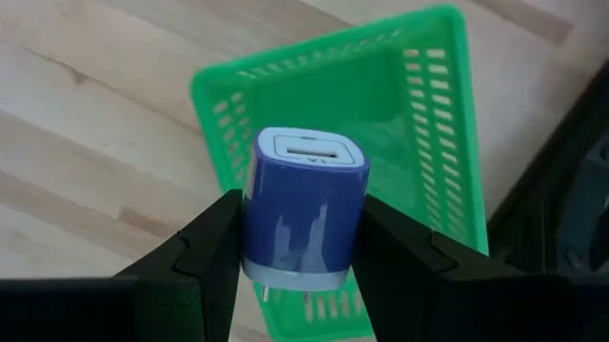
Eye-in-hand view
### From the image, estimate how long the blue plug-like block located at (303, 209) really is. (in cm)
4.3cm

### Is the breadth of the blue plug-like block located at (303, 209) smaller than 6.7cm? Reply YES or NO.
YES

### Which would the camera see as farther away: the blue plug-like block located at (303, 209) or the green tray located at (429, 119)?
The green tray

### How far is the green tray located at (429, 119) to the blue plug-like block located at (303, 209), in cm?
13.8cm

